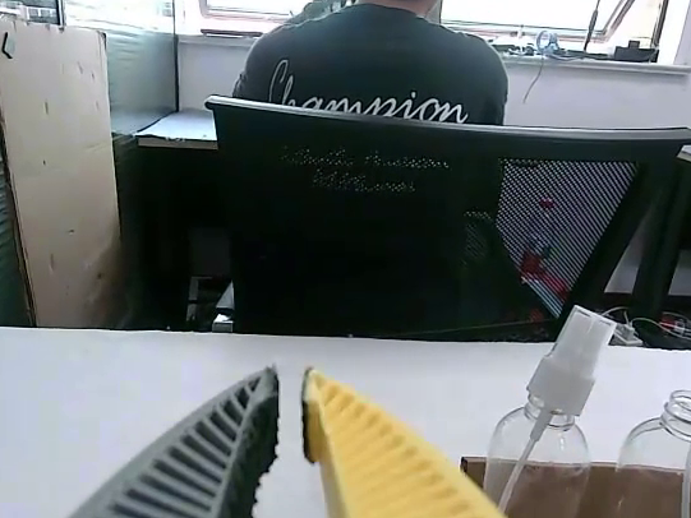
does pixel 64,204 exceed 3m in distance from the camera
no
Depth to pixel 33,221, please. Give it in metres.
~1.17m
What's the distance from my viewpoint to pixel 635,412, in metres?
~0.45m
